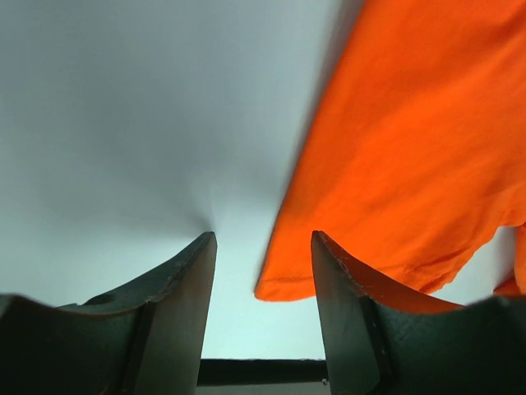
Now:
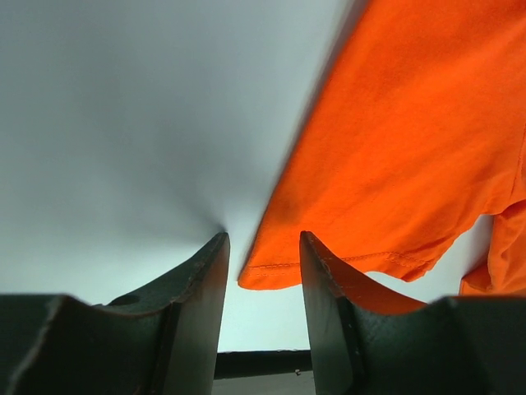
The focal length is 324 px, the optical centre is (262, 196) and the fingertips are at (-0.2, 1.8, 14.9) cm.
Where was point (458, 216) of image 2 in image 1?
[472, 229]
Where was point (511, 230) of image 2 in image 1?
out of view
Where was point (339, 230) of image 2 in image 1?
[348, 243]
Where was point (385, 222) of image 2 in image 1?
[394, 236]
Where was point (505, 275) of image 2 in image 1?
out of view
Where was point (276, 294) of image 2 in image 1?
[292, 305]
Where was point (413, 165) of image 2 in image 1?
[416, 183]
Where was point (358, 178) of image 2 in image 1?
[362, 197]
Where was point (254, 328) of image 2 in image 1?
[274, 337]
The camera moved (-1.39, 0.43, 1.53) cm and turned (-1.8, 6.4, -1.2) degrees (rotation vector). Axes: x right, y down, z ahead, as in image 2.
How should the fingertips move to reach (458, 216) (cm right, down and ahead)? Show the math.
Same point in image 1: (472, 229)
Lens distortion: small
Without the rotation = (472, 229) rotated by (1.8, -6.4, 1.2) degrees = (423, 221)
Parallax in x = 423 − 458 = -35 px
Pixels from centre = 423 − 262 = 161 px
Depth = (focal length × move right − pixels from centre × move ahead) / parallax = (324 × (-1.39) − 161 × 1.53) / (-35) = (-450.36 − 246.33) / (-35) = -696.69 / (-35) = 19.9 cm
Right of the camera ≈ 12.2 cm
Down from the camera ≈ 1.3 cm
From the fingertips = (right, down, depth) − fingertips = (12.2, 1.3, 19.9) − (-0.2, 1.8, 14.9) = (12.4, -0.5, 5.0) cm
Would closing now pinch that exact spot? no
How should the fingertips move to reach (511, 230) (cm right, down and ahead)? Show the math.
Same point in image 1: out of view, so can't triangulate
Estimated depth ≈ 22.4 cm
Right of the camera ≈ 17.6 cm
Down from the camera ≈ 2.4 cm
From the fingertips = (right, down, depth) − fingertips = (17.6, 2.4, 22.4) − (-0.2, 1.8, 14.9) = (17.8, 0.6, 7.5) cm
Would closing now pinch that exact spot? no
